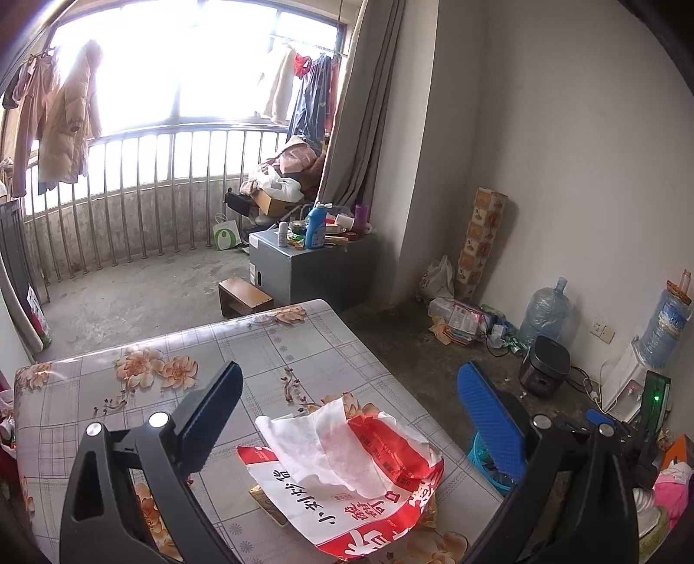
(1) Pixel (x=345, y=442) and pixel (x=176, y=108): which is further from the camera?
Solution: The more distant is pixel (x=176, y=108).
(2) Say whether pixel (x=171, y=181) is located less than 0.8 metres from the camera that shot this. True or false?
Solution: False
(3) Compare pixel (x=253, y=204) with pixel (x=531, y=145): which one is closer to the camera?
Solution: I'd say pixel (x=531, y=145).
(4) what depth is pixel (x=189, y=217) at
Solution: 1.91 metres from the camera.
(5) What is the depth value of pixel (x=209, y=206)?
Solution: That's 1.97 metres.
(6) Using depth, how far is pixel (x=176, y=108) from pixel (x=171, y=181)?
Solution: I get 0.64 metres.
(7) What is the direct line distance between pixel (x=209, y=206) and pixel (x=531, y=145)?
Solution: Roughly 2.44 metres.
